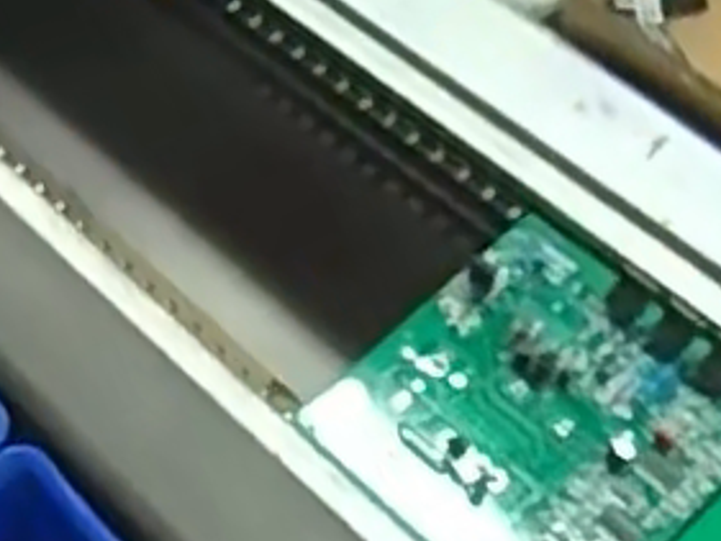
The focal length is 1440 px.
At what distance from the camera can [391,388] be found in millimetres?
397

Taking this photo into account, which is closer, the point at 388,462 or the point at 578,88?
the point at 388,462

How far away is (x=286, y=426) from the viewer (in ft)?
1.264

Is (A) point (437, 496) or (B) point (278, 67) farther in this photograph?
(B) point (278, 67)

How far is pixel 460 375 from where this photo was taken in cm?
40.1

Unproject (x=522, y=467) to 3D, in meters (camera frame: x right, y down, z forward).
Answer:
(0.040, 0.050, 0.388)

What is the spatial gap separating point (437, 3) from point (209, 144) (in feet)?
0.329

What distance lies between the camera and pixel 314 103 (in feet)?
1.566

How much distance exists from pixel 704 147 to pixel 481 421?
10.6 cm

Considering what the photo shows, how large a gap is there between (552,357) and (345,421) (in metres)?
0.058

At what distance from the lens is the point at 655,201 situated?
1.402 feet

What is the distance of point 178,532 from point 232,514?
0.015 m

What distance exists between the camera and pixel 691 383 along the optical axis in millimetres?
404

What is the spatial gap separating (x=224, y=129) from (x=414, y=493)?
0.177 meters

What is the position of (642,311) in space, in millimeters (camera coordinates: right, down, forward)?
(73, 11, 411)

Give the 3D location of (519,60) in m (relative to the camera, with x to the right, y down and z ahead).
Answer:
(0.046, -0.064, 0.451)

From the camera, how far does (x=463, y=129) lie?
0.441m

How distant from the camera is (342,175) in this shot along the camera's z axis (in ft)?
1.607

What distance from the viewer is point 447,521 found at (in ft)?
1.237

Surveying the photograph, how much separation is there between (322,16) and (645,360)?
149mm
